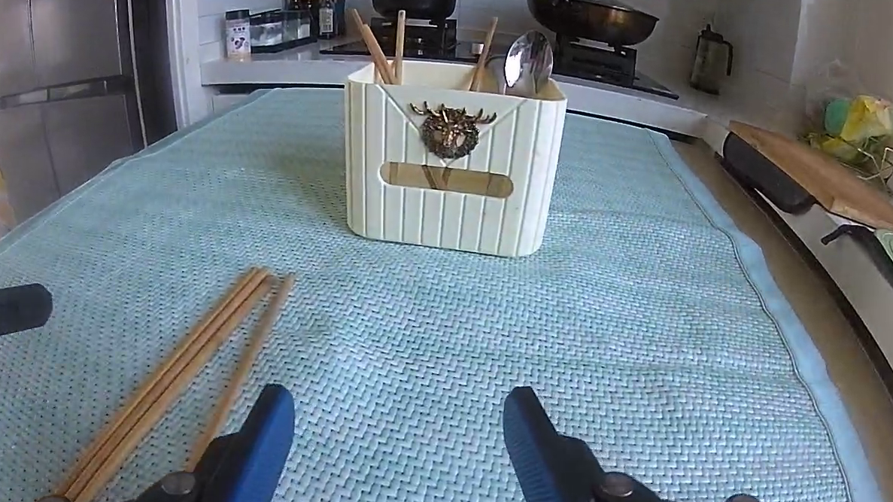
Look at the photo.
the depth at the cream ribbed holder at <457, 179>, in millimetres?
About 327 millimetres from the camera.

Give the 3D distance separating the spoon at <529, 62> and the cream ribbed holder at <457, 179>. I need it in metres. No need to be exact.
Looks like 0.14 metres.

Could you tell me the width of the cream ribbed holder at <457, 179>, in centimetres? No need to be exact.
Just about 15 centimetres.

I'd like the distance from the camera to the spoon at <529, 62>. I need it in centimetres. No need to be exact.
I'd estimate 36 centimetres.

